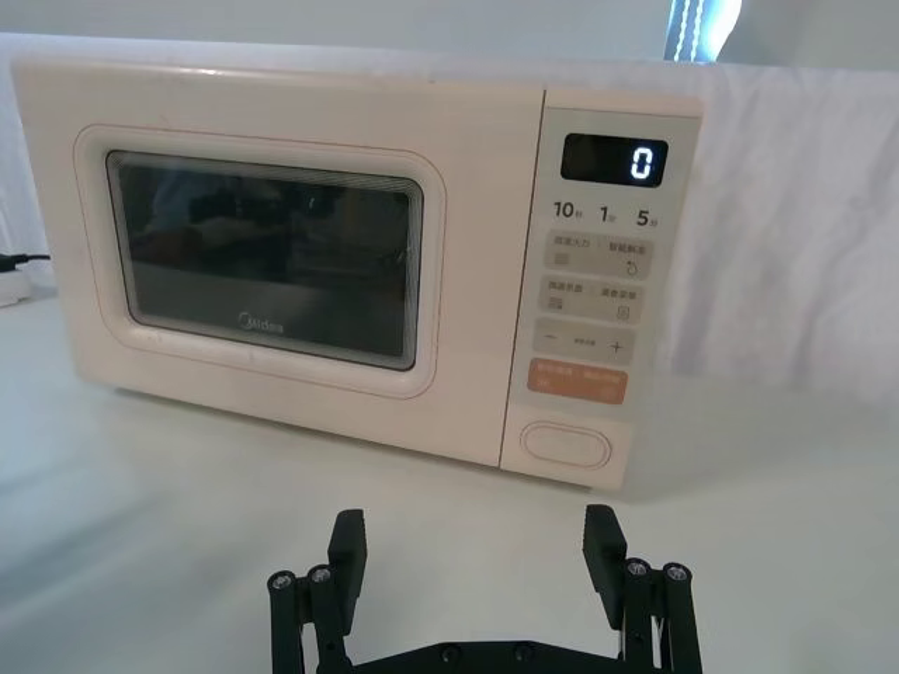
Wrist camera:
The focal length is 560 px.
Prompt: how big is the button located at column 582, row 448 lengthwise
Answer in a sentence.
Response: The object referred to as the button located at column 582, row 448 is roughly 5.7 cm long.

